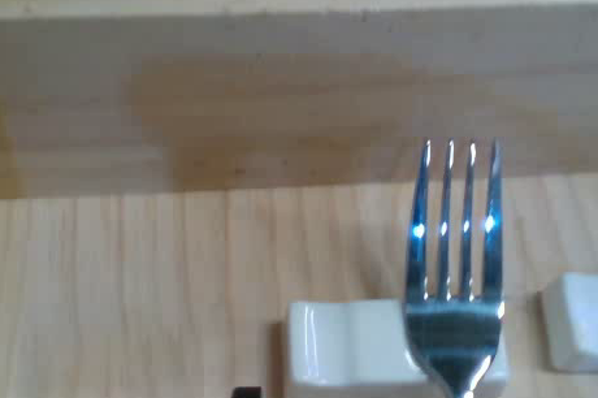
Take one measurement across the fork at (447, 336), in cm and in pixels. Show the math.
Physical size ≈ 2.9 cm
Edge pixels: (407, 336), (498, 336)
Size in the image = 498 − 407 = 91 px
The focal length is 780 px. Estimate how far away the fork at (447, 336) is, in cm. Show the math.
Distance = focal length × physical size ÷ size in the image = 780 × 2.9 ÷ 91 = 24.9 cm
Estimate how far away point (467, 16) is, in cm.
23.7
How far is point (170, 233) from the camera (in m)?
0.296
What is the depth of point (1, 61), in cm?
23.7
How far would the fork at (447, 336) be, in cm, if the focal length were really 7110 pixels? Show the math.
Distance = focal length × physical size ÷ size in the image = 7110 × 2.9 ÷ 91 = 226.6 cm
